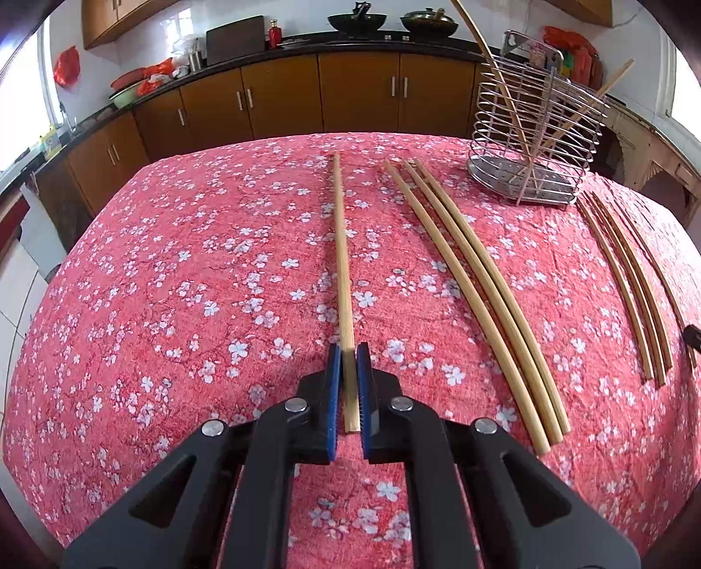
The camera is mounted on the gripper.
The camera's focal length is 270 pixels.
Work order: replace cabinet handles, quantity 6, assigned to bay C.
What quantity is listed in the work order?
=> 6
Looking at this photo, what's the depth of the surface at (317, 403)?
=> 7.7 cm.
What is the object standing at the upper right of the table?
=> A metal wire basket
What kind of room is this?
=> A kitchen
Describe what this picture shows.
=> A black gripper is over a wooden stick on a table with a red floral cloth, with more sticks and a wire basket to the right and kitchen cabinets behind.
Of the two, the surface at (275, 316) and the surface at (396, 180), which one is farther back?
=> The surface at (396, 180).
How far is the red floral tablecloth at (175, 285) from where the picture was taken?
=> 16.3 cm.
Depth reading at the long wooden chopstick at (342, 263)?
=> 16.4 cm.
